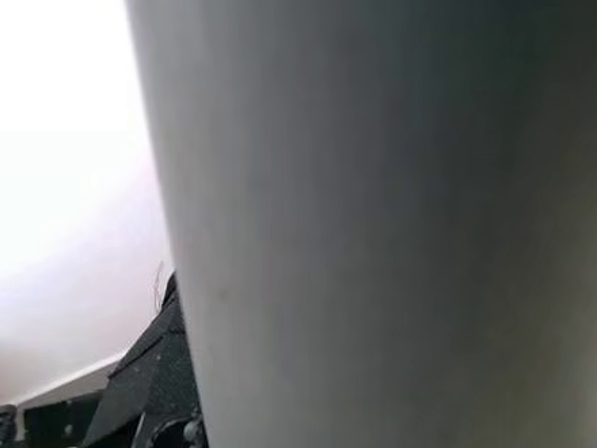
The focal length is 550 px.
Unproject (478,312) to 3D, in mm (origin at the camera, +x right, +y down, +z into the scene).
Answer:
(16, 8, 49)

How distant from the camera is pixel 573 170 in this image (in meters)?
0.04

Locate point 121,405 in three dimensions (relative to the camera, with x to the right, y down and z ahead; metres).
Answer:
(-0.022, 0.022, 0.068)

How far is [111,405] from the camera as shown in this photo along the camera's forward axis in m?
0.07

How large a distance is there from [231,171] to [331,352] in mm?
20

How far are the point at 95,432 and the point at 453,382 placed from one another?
0.04m

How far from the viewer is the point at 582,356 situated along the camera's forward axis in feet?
0.18

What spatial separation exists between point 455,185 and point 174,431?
1.66 inches

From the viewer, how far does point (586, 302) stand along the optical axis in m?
0.05

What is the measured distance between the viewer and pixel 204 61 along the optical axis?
0.04 m

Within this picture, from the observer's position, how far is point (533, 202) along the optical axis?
4.4 centimetres

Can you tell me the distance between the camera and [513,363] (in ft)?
0.17

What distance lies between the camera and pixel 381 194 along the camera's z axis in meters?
0.04

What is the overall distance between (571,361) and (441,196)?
2.4cm

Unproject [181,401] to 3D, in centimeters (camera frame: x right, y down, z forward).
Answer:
(-1.4, 2.1, 6.6)

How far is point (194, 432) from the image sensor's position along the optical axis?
0.209ft

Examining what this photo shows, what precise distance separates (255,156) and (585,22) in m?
0.03
